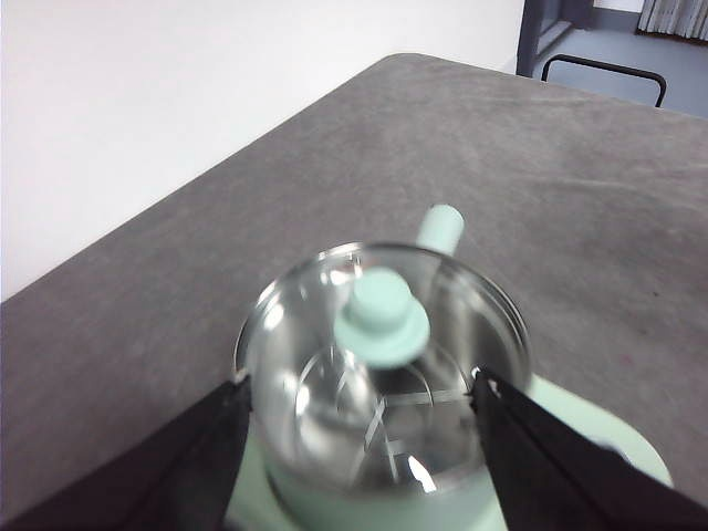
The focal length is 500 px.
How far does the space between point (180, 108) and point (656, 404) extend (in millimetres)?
571

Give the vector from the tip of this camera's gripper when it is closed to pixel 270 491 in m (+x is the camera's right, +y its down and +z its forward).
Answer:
(-0.048, 0.086, 0.134)

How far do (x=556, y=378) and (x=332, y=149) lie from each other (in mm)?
421

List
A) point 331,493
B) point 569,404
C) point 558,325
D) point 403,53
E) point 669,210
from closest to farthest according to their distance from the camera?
point 331,493, point 569,404, point 558,325, point 669,210, point 403,53

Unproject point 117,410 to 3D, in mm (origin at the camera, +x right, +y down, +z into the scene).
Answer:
(-199, 118, 412)

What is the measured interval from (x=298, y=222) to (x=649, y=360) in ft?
1.223

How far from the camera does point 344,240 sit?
55.1 cm

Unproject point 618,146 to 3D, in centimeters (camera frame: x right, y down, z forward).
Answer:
(33.4, -15.6, 65.8)

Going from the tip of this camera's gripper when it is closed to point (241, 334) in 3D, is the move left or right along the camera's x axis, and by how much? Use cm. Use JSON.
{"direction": "left", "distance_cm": 7.0}

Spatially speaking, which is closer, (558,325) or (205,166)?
(558,325)

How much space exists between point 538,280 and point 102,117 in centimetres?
47.5

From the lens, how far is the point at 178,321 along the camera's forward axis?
478 millimetres

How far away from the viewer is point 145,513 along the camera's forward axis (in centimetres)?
7.5

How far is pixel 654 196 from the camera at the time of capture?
0.581 meters

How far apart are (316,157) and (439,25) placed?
0.532m

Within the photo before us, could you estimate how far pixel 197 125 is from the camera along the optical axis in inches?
24.67

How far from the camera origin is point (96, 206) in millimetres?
558

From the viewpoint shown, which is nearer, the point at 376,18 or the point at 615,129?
the point at 615,129

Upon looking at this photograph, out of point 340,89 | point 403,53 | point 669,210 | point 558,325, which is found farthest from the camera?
point 403,53

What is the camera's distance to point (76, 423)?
406 mm

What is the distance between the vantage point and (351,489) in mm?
218

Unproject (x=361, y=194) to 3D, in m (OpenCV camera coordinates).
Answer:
(-0.001, -0.088, 0.610)

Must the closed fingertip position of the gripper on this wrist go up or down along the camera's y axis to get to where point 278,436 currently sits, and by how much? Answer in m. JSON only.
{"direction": "down", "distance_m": 0.056}

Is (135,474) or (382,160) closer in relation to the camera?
(135,474)

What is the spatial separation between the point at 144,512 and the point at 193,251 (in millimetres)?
500

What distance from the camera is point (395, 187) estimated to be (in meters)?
0.619

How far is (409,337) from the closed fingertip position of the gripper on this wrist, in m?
0.131
